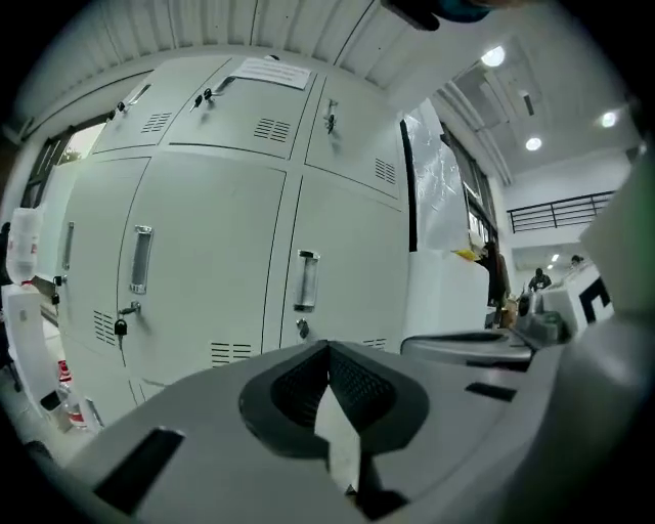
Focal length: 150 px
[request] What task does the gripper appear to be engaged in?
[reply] Possibly approaching or operating a storage cabinet
[request] How far is the surface at (257, 267) from where the picture was taken? Use a full sentence.
[reply] From the viewpoint of this photo, the surface at (257, 267) is 24.5cm away.
[request] Roughly how far is the surface at (211, 145) from the pale locker doors @ (214, 255) in the actual scene? Use a full sentence.
[reply] The estimated distance from the pale locker doors @ (214, 255) to the surface at (211, 145) is 22.4cm.
[request] How far off is the pale locker doors @ (214, 255) from whoever took this picture? Use a full sentence.
[reply] From the lens, the pale locker doors @ (214, 255) are about 21.9cm away.
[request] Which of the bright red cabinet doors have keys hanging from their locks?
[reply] The cabinet doors are not bright red but pale grey or off-white, and several of them have keys in their locks.
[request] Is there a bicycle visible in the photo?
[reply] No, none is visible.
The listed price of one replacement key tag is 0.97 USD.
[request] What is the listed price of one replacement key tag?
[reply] 0.97 USD
